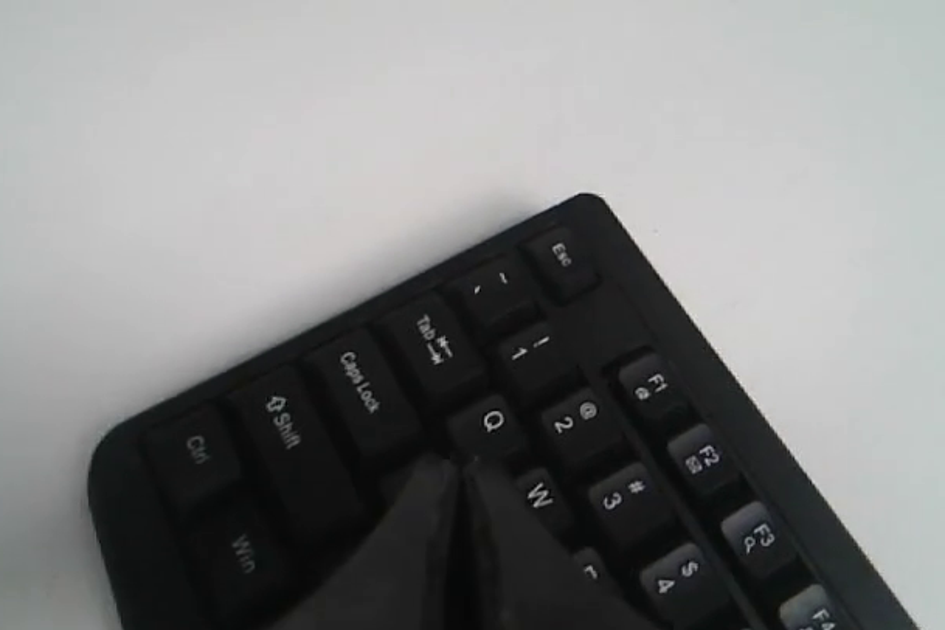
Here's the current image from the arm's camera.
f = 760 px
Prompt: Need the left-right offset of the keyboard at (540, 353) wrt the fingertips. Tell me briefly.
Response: Probably 0.8 inches to the right.

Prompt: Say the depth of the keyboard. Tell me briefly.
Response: I'd estimate 6.9 inches.

